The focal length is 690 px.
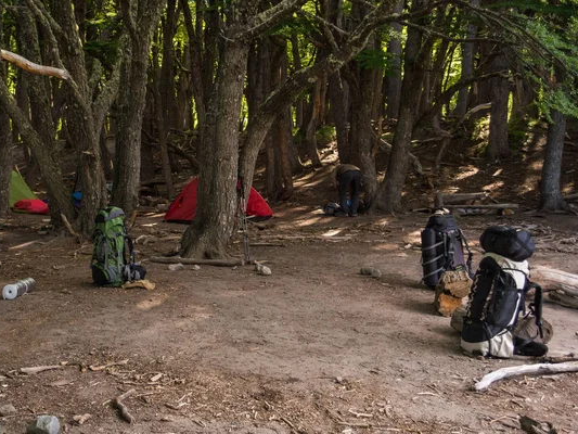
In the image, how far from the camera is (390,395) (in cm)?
513

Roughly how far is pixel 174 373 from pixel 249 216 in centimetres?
965

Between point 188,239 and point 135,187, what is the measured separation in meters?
2.51

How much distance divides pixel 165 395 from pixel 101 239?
3.61 meters

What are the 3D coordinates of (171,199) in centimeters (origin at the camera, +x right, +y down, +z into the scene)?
(-317, -48, 1853)

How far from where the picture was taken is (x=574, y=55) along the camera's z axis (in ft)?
32.0

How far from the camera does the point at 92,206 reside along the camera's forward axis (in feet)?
39.4

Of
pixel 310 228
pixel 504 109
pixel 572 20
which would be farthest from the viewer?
pixel 504 109

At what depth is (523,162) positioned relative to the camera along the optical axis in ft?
60.9

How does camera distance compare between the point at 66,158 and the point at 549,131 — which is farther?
the point at 66,158

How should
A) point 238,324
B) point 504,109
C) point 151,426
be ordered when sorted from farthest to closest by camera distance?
point 504,109 → point 238,324 → point 151,426

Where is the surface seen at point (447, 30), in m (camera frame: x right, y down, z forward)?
(2.95, -3.47, 12.83)

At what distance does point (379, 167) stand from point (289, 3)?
11.1m

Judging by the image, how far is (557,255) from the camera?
1091cm

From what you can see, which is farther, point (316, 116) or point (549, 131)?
point (316, 116)

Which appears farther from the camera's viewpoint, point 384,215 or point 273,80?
point 273,80

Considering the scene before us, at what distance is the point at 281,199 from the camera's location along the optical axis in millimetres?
18046

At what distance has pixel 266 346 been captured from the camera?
620cm

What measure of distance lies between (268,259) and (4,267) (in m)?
3.92

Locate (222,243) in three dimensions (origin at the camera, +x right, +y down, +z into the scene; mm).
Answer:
(-994, 399, 10283)

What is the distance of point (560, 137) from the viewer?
1505 centimetres

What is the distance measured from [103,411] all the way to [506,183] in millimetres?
14776

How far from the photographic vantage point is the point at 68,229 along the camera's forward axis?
12.0 meters
